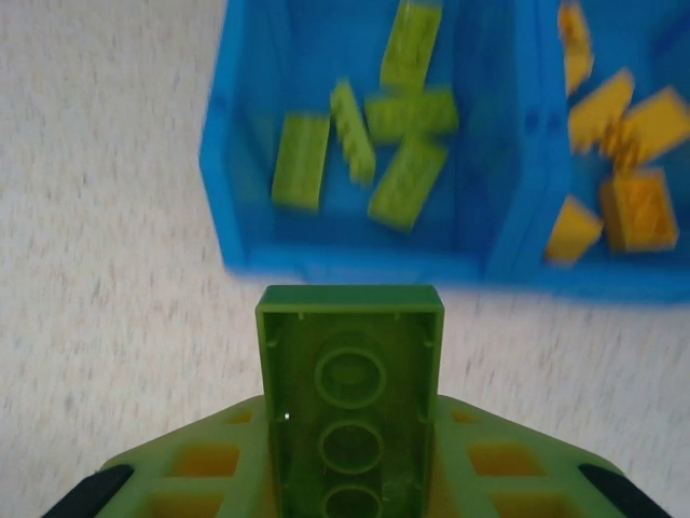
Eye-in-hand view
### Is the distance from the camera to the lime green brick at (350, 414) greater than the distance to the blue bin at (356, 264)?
no

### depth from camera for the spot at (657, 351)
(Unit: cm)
27.4 centimeters

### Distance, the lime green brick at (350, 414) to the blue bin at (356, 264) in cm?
14.8 centimeters

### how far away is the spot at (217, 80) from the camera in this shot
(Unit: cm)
19.5 centimeters

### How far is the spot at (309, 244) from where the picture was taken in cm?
28.7 centimeters

